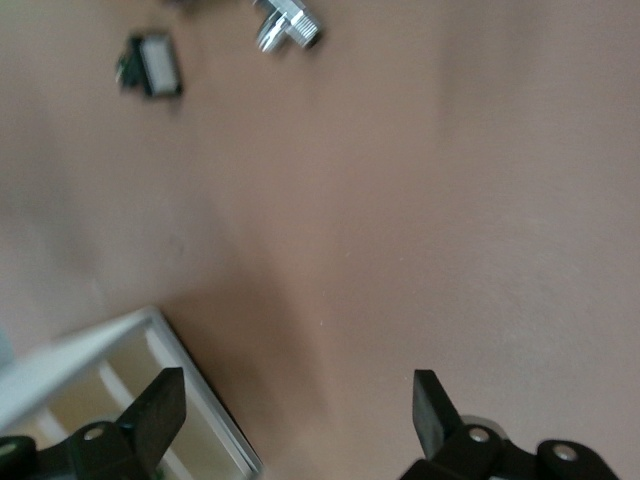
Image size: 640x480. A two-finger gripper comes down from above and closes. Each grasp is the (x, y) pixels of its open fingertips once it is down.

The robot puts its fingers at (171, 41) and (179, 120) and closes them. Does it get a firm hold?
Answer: No

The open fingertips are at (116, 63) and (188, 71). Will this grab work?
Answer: Yes

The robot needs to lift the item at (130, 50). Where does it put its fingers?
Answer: [[147, 18], [167, 112]]

